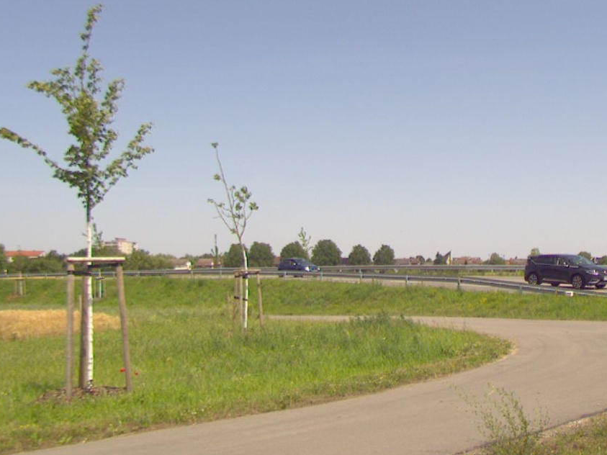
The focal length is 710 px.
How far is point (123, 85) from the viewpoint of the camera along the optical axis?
991 cm

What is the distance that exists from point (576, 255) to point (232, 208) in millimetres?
20594

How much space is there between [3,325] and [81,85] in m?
13.2

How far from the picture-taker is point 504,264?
49445 mm

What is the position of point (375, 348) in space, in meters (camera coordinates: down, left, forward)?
(2.19, -1.37, 13.34)

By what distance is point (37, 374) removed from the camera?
1313cm

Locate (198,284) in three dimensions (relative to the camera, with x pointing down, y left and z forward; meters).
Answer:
(3.89, 7.18, 51.81)

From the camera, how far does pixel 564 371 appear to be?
1052 centimetres

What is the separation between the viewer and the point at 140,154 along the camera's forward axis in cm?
1008

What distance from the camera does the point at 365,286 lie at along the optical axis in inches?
1472

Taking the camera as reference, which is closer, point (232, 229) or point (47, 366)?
point (47, 366)

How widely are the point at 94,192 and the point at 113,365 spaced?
16.4ft

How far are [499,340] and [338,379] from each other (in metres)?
5.84

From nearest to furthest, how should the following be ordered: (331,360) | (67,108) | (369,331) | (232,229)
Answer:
1. (67,108)
2. (331,360)
3. (369,331)
4. (232,229)

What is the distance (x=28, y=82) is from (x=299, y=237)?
63270mm

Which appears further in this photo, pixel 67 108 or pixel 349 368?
pixel 349 368

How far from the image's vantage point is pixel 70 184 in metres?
10.2

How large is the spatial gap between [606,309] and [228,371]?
14.5m

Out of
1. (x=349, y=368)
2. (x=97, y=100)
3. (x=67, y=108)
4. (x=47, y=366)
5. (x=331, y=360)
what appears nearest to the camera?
(x=67, y=108)

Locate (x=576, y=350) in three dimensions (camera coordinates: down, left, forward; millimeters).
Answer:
(2261, -5231, 13033)

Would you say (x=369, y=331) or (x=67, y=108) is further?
(x=369, y=331)

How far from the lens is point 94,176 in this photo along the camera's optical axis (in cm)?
1006

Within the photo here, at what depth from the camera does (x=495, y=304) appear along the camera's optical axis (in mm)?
27463
